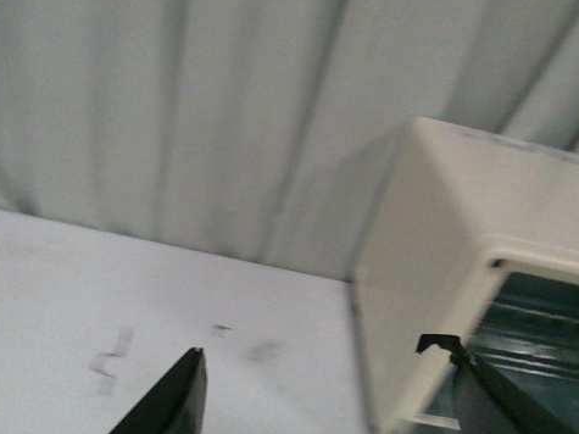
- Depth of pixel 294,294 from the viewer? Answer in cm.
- It's 51.8 centimeters away.
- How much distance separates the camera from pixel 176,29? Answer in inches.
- Looks like 15.6 inches.
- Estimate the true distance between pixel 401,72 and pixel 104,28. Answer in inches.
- Around 9.7 inches.
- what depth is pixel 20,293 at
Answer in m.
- About 0.425 meters.
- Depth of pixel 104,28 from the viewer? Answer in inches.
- 15.7 inches.
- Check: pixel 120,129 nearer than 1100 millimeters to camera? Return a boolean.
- true
